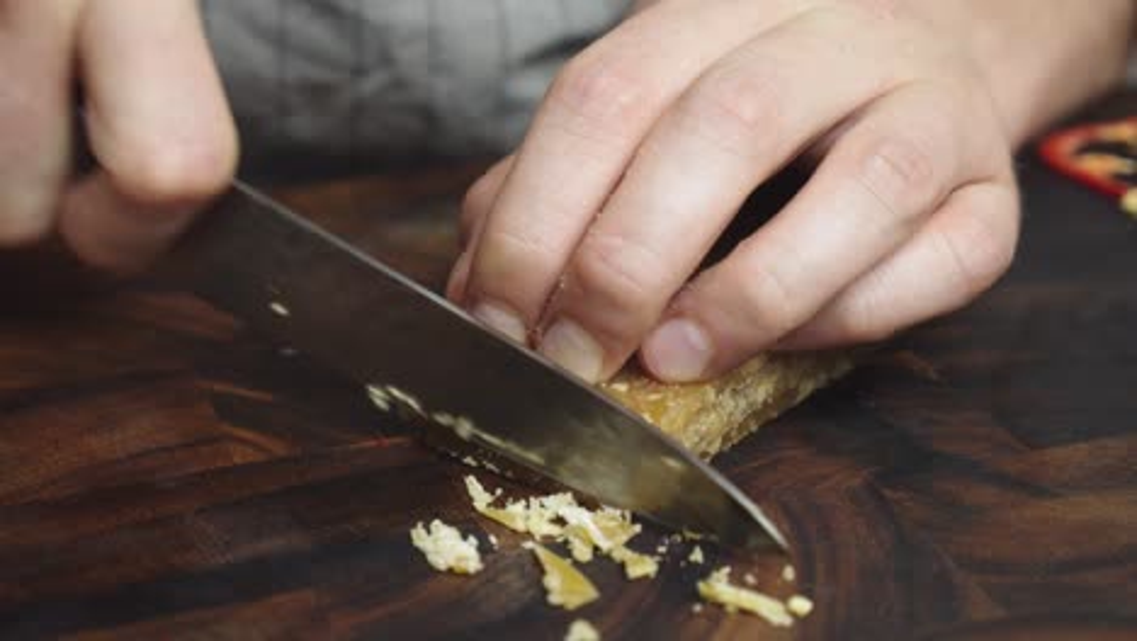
From the viewpoint of this photo, the brown sugar piece @ (727,396) is 413 millimetres away.
The actual distance between the knife @ (450,367) and the brown sugar piece @ (727,396) is close to 57 millimetres.
The range from the camera to the knife @ (450,367) is 400 millimetres.
